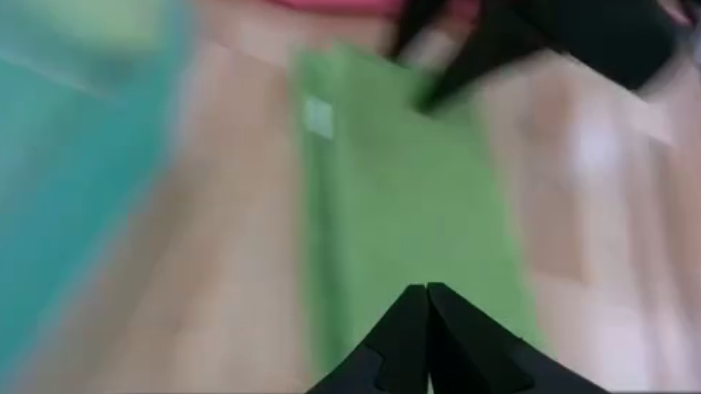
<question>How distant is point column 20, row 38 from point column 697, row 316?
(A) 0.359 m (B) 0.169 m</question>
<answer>(A)</answer>
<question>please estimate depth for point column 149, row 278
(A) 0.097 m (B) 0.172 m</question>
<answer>(B)</answer>
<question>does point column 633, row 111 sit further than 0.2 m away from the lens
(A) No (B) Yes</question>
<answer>(B)</answer>
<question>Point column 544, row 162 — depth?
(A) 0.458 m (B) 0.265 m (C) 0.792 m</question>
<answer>(B)</answer>
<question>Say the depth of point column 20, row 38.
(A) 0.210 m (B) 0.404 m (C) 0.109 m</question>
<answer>(A)</answer>
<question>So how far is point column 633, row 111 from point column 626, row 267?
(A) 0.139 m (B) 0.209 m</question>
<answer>(A)</answer>
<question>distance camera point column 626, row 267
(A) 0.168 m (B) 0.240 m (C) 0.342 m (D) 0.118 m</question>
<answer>(B)</answer>
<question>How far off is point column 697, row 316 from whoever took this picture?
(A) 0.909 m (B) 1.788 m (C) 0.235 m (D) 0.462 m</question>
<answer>(C)</answer>
